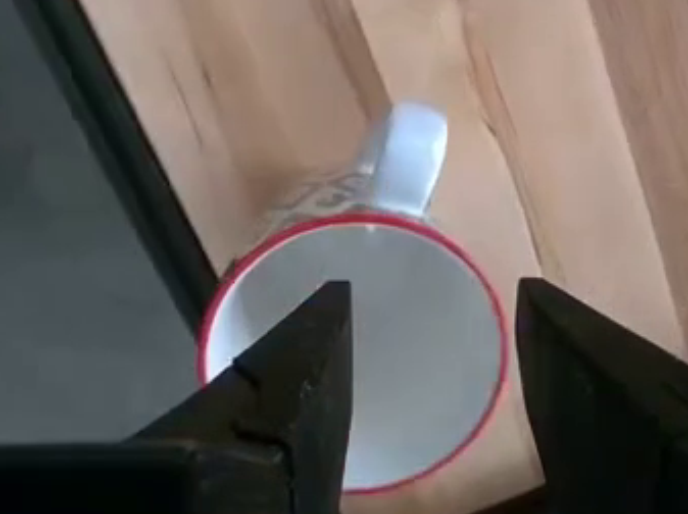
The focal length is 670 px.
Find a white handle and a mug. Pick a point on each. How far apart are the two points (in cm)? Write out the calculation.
White handle: pixel (403, 153), depth ≈ 17.7 cm
Mug: pixel (350, 233), depth ≈ 17.1 cm
Difference in the image plane ≈ 2.5 cm
Depth difference = 17.7 − 17.1 = 0.6 cm
Straight-line distance = √(difference in the image plane² + depth difference²) = √(2.5² + 0.6²) = 2.6 cm
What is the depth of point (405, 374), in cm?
18.3
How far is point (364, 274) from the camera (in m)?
0.17
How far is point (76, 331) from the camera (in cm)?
90.7
